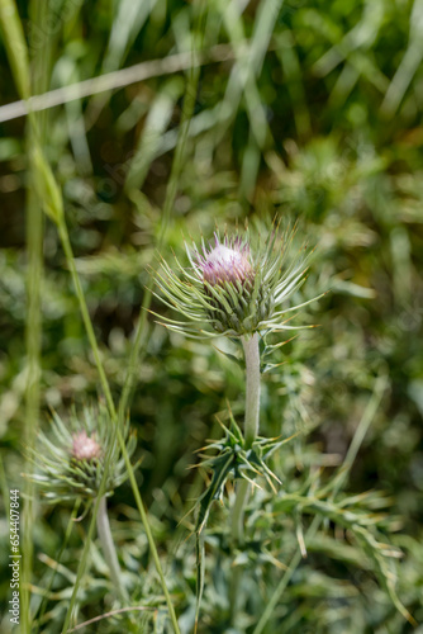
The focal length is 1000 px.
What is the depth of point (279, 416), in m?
0.48
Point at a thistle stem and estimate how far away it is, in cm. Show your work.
Location: (247, 431)
Edges: (237, 543), (255, 332)
Size in the image = √((255 − 237)² + (543 − 332)²) = 212 px
True size ≈ 8.0 cm
Distance = focal length × true size ÷ size in the image = 1000 × 8.0 ÷ 212 = 37.7 cm
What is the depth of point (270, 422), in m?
0.48
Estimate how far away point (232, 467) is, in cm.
37.2
